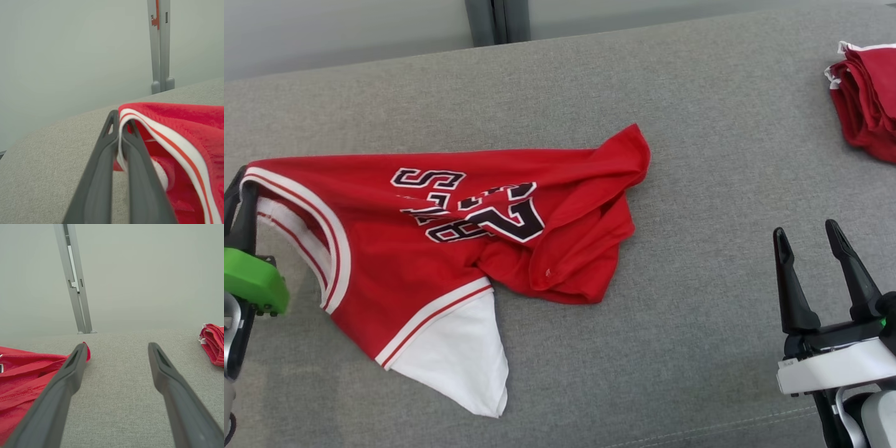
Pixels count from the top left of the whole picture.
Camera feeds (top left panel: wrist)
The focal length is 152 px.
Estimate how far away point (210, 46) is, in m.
0.620
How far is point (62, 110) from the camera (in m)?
0.675
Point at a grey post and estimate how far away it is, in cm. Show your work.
Position in the image: (160, 46)
Edges: (150, 47), (170, 46)
Apparent size = √((170 - 150)² + (47 - 46)²) = 20 px
Real size ≈ 7.9 cm
Depth = focal length · real size / apparent size = 152 · 7.9 / 20 = 60.0 cm
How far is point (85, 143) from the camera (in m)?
0.288
